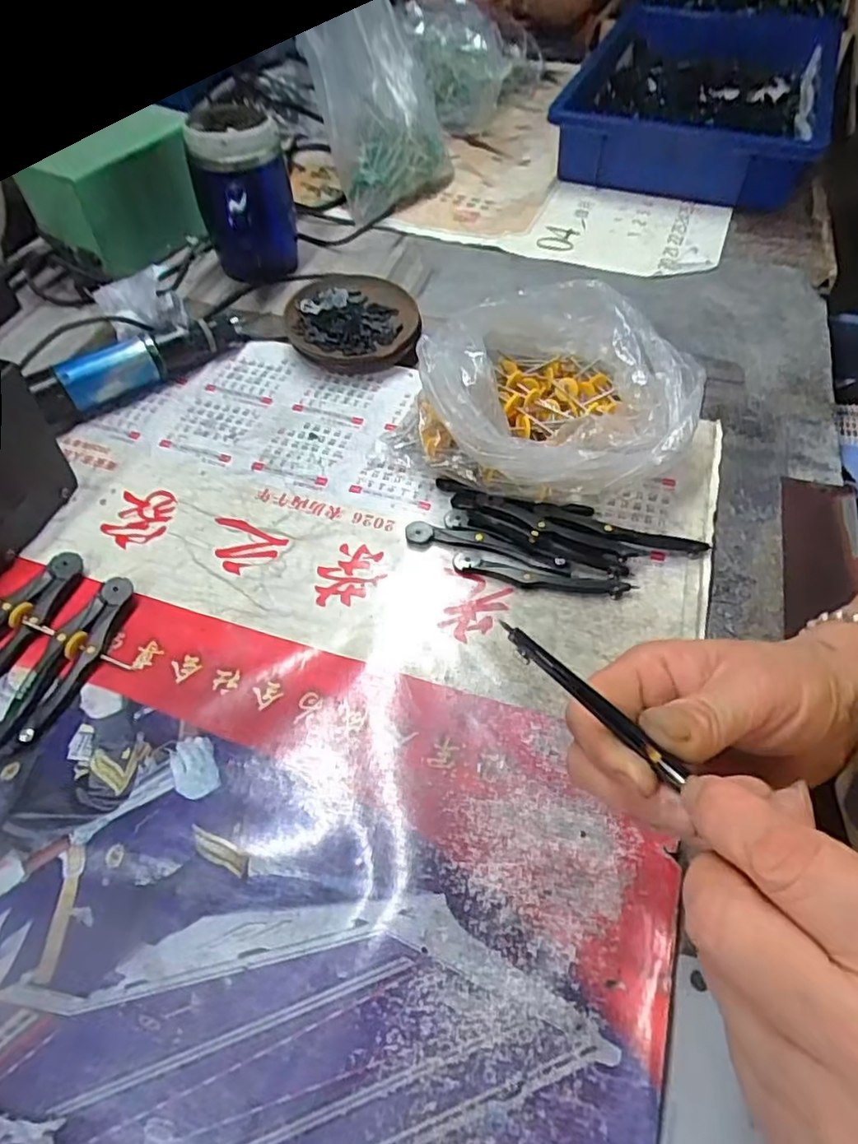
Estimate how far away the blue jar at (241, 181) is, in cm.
57.7
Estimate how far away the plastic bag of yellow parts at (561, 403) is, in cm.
44.4
